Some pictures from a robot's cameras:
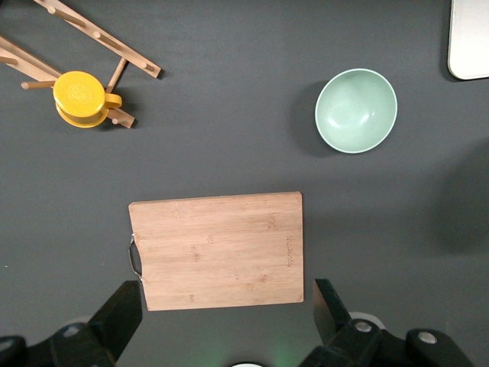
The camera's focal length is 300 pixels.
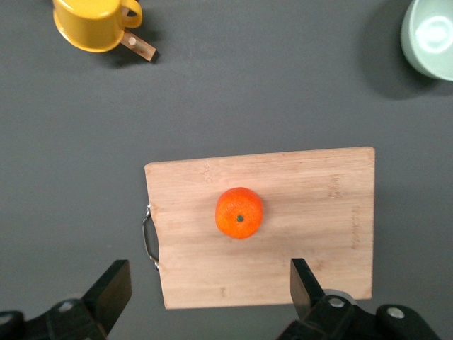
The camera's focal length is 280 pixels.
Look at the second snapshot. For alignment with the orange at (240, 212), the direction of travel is right.
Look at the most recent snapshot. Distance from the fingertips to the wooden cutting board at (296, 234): 27 cm.
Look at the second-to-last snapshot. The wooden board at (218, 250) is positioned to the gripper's left.
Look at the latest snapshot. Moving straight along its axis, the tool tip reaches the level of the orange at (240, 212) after 19 cm.
